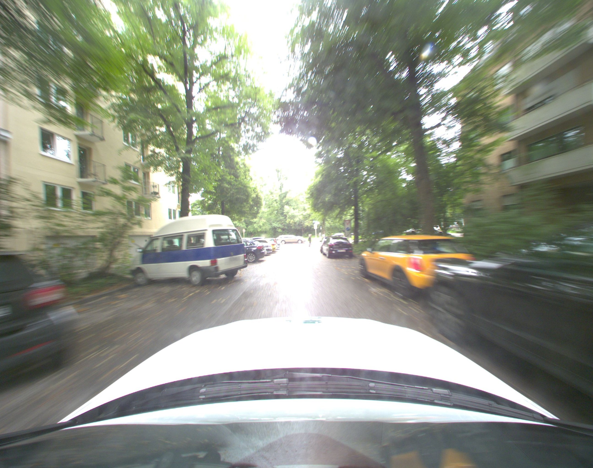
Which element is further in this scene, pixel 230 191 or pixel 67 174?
pixel 230 191

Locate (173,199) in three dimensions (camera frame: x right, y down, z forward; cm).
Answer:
(-1349, -348, 2360)

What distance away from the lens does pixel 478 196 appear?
55.8 ft

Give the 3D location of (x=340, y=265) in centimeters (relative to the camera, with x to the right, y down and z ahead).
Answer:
(192, 157, 1085)

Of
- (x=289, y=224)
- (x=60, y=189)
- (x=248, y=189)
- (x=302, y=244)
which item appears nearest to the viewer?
(x=60, y=189)

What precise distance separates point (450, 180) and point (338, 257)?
9.40 meters

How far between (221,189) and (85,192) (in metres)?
9.30

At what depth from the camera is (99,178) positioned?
47.9ft

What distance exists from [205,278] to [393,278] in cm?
562

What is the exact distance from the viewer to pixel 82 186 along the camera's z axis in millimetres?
13547

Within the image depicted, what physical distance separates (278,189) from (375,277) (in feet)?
215

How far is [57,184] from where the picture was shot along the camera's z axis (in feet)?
39.8

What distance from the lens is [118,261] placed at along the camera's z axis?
27.7 feet

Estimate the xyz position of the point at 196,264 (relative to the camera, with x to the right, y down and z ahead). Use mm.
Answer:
(-3383, 1018, 7237)

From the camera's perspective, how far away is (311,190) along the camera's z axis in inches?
779

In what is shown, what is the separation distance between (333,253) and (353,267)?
468 centimetres

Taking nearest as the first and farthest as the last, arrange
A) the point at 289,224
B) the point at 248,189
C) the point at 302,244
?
1. the point at 248,189
2. the point at 302,244
3. the point at 289,224

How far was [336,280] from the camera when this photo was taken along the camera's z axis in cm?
729

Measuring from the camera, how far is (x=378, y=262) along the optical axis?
6.35 m

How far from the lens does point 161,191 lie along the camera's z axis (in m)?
21.5

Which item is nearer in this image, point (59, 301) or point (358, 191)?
point (59, 301)

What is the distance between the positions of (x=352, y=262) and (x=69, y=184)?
16.7m
